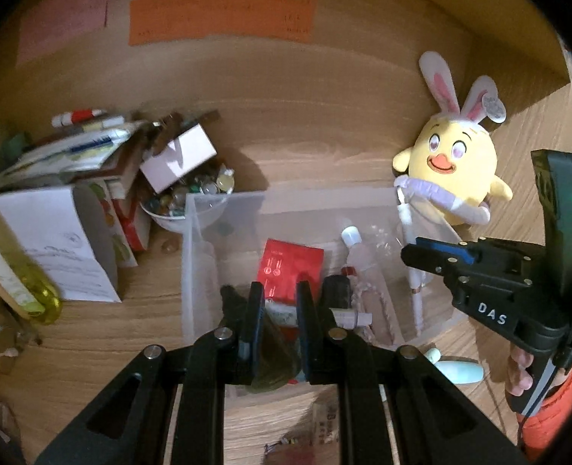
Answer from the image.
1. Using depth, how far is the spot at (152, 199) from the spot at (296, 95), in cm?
approx. 20.9 centimetres
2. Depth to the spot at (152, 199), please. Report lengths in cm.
approx. 20.6 centimetres
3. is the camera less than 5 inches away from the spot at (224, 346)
yes
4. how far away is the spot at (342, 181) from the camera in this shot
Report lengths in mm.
approx. 377 millimetres
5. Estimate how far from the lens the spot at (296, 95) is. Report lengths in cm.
approx. 25.7 centimetres
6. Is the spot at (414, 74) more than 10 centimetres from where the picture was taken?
yes
